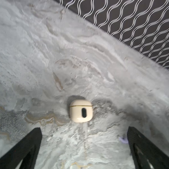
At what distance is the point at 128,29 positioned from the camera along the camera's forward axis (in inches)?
17.92

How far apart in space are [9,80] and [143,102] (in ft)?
1.38

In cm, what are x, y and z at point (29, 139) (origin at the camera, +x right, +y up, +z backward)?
(-4.5, -4.1, -8.0)

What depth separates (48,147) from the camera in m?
0.18

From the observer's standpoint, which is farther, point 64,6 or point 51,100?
point 64,6

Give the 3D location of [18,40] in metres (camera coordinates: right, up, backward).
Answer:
(-0.156, 0.098, -0.220)

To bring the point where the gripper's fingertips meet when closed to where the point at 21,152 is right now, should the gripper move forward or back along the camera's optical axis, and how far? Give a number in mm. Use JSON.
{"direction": "back", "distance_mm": 25}

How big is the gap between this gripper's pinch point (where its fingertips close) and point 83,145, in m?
0.13

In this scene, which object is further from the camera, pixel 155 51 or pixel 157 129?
pixel 155 51

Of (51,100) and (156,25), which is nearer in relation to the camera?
(51,100)

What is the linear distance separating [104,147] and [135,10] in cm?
48.9

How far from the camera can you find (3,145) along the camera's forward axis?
15.1 centimetres

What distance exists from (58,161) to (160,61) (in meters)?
0.77

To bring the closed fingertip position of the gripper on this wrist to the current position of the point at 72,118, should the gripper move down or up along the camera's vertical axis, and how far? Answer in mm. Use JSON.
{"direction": "down", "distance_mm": 19}

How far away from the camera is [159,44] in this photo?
51.8 cm

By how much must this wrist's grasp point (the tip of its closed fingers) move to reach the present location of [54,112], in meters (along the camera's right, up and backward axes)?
(-0.063, -0.008, -0.106)

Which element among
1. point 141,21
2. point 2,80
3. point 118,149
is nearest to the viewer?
point 2,80

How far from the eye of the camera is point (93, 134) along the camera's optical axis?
0.741ft

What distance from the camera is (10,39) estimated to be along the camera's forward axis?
0.21 metres

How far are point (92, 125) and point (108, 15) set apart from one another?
0.43 m

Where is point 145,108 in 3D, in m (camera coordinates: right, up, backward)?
(0.229, -0.082, -0.358)

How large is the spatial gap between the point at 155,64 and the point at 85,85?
54.1cm

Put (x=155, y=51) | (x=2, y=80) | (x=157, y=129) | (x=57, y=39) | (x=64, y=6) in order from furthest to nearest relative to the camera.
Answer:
(x=155, y=51), (x=64, y=6), (x=157, y=129), (x=57, y=39), (x=2, y=80)

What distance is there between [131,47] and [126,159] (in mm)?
510

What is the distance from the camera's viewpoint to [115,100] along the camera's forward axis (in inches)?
11.74

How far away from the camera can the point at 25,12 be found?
25.7cm

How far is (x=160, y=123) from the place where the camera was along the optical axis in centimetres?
36.6
